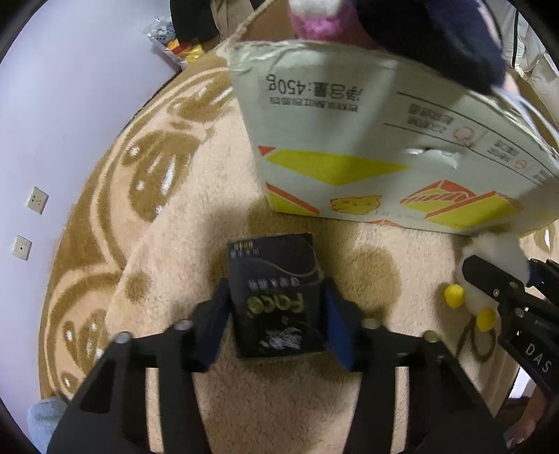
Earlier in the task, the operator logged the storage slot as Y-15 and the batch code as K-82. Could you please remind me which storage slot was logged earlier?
The storage slot logged earlier was Y-15.
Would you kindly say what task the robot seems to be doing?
Picking up an item
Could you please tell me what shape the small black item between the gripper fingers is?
It is roughly rectangular.
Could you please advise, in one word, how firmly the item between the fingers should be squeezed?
Gently
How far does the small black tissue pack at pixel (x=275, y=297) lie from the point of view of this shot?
roughly 0.101 meters
